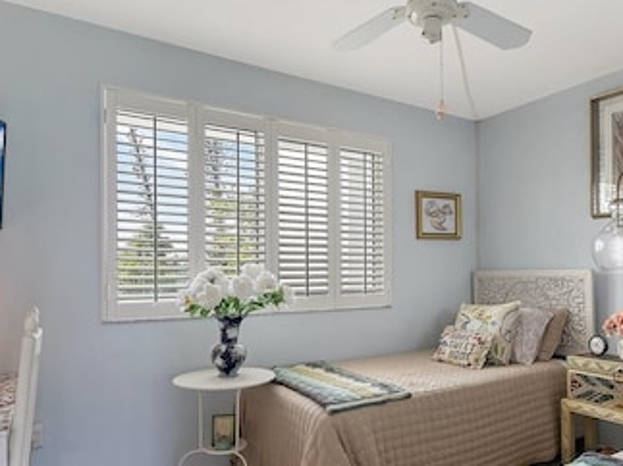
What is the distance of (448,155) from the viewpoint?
3956mm

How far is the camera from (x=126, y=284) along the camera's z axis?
9.24 ft

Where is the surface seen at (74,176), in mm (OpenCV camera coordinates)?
(-1185, -282, 2751)

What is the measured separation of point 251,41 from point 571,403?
9.10 feet

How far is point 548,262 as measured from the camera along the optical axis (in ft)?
11.0

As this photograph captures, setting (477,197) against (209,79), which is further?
(477,197)

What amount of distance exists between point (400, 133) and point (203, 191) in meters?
1.58

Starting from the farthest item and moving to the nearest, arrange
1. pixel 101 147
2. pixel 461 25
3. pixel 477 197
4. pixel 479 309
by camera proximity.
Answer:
1. pixel 477 197
2. pixel 479 309
3. pixel 101 147
4. pixel 461 25

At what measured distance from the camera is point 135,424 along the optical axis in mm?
2777

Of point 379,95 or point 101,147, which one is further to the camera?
point 379,95

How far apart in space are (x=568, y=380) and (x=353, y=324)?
1445 mm

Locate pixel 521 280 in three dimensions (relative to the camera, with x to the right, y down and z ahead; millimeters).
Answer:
(1602, 359, 3516)

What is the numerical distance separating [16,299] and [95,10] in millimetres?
1475

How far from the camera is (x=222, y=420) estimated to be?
2.67m

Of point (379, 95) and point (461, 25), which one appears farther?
point (379, 95)

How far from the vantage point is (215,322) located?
3024 mm

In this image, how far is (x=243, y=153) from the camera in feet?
10.4

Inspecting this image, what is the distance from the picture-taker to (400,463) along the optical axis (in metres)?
2.27

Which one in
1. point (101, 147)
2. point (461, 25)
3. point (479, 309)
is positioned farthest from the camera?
point (479, 309)

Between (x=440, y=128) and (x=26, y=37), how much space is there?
273 cm

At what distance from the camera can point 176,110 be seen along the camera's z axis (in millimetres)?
3001

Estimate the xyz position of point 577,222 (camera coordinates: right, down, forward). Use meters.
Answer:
(1.84, -0.07, 3.17)

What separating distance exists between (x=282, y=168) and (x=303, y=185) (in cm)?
18
